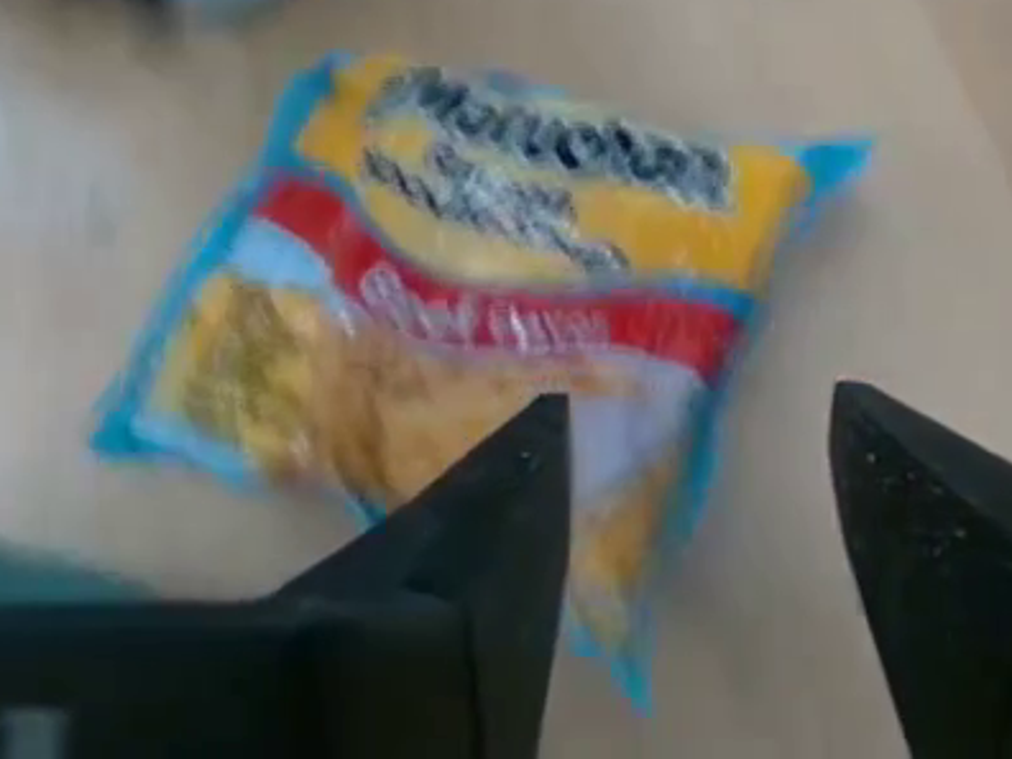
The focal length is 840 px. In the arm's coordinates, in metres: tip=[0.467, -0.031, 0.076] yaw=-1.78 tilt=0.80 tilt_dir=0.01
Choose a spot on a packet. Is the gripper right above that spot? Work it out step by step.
Packet: at (468, 325)
Spot straight below the gripper: (740, 529)
Offset right in the image ≈ -0.052 m
Offset up in the image ≈ 0.040 m
Image right, in the arm's axes = (cos(yaw), sin(yaw)) = (cos(-1.78), sin(-1.78)) = (-0.208, -0.978)
Image up, in the arm's axes = (-sin(yaw), cos(yaw)) = (0.978, -0.208)
Move = offset right · image right + offset up · image up = -0.052 · (-0.208, -0.978) + 0.040 · (0.978, -0.208) = (0.050, 0.043) m
Target = tip + move = (0.467, -0.031) + (0.050, 0.043) = (0.517, 0.012) m
Distance to move = √(0.050² + 0.043²) = 0.066 m
Lined up (within 0.02 m)? 0.066 ≥ 0.02, so no
